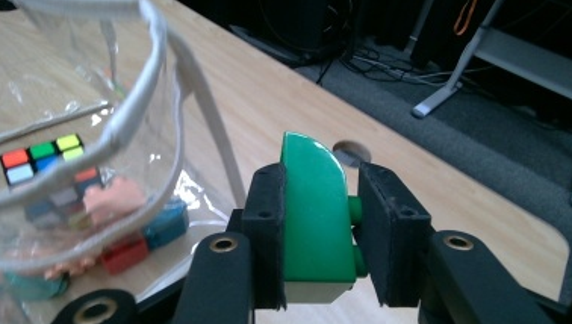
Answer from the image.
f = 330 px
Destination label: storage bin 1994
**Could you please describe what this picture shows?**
A black gripper holds an object with a curved edge above a wooden table, next to a clear bag of colourful toys, with a dark carpeted floor and cables in the background.

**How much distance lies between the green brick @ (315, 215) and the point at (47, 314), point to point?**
25.1 centimetres

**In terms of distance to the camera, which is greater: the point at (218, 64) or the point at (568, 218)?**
the point at (568, 218)

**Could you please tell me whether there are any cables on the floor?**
Yes, there are cables on the floor.

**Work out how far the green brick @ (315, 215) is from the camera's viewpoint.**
9.2 centimetres

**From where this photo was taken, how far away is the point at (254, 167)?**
36.8 centimetres

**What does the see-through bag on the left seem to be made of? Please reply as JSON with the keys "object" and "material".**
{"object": "see-through bag", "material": "clear plastic"}

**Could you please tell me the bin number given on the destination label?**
The bin number on the destination label is 1994.

